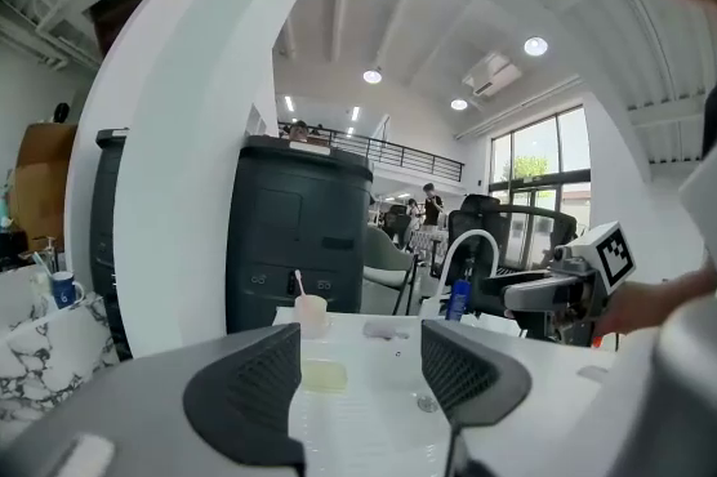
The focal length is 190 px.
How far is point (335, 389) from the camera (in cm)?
33.4
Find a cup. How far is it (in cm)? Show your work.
Location: (310, 307)
Endpoints: (294, 317), (328, 317)
Span in pixels = 328 - 294 = 34 px
Physical span ≈ 8.4 cm
Depth = focal length · physical span / span in pixels = 190 · 8.4 / 34 = 46.9 cm
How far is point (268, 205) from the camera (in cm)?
60.1
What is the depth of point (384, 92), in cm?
573.7
